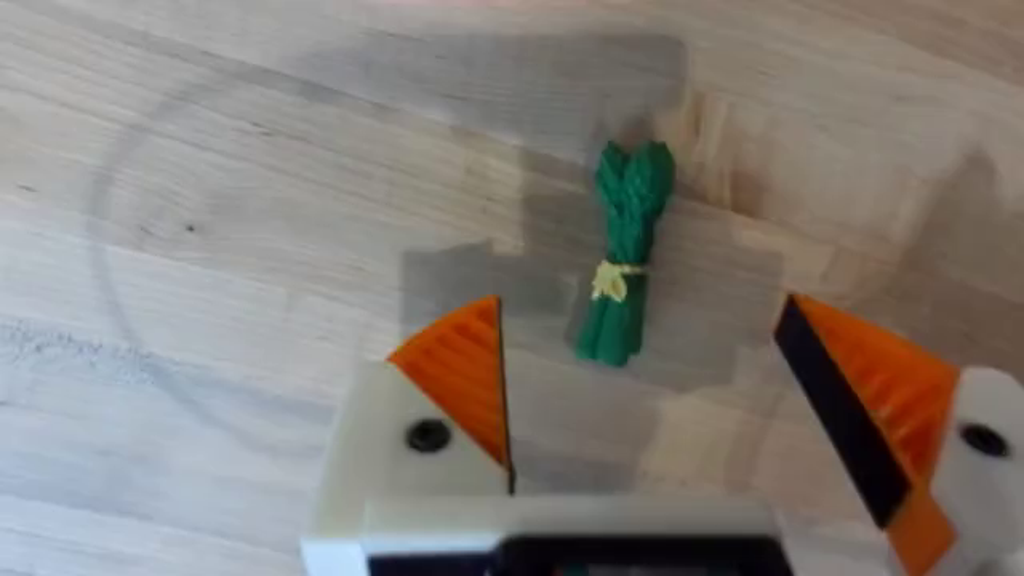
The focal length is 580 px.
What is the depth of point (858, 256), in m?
0.284
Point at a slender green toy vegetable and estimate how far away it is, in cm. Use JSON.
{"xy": [634, 175], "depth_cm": 24.0}
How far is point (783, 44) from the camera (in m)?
0.258
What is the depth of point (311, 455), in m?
0.291
